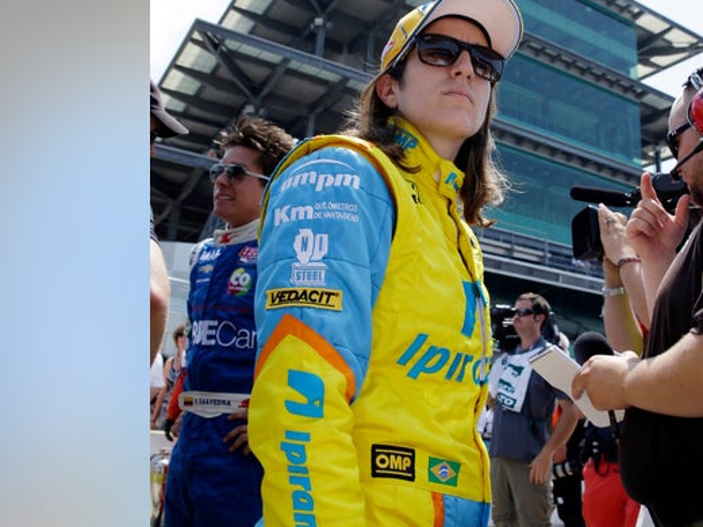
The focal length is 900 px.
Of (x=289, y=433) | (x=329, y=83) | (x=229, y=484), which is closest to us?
(x=289, y=433)

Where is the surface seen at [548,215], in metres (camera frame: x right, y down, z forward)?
(8.36, -2.04, 37.53)

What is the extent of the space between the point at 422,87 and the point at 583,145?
39473 mm

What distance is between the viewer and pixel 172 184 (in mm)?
29941

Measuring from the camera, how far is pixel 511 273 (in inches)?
1270

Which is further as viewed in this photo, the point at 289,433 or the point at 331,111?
the point at 331,111

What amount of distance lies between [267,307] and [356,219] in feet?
0.72

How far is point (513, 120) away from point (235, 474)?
3391cm

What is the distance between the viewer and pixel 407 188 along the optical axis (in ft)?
5.82

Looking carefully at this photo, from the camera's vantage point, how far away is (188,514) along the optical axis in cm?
295

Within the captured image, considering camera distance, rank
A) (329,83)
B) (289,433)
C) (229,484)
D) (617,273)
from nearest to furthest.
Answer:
1. (289,433)
2. (229,484)
3. (617,273)
4. (329,83)

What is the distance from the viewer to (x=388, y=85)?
7.07ft

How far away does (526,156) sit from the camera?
121 feet

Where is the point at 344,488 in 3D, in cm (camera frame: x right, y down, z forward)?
(-1, 36, 146)

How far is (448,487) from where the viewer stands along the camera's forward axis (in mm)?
1648

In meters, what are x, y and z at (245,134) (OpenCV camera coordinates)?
(-0.44, -0.54, 3.78)

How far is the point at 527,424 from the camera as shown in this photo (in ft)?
18.9

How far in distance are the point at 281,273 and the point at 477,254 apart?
583mm

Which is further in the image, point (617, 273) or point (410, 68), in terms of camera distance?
point (617, 273)

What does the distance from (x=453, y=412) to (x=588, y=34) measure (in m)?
42.0

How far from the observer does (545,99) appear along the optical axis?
38000 millimetres

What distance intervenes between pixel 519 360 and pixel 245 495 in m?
2.48

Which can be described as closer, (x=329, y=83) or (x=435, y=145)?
(x=435, y=145)
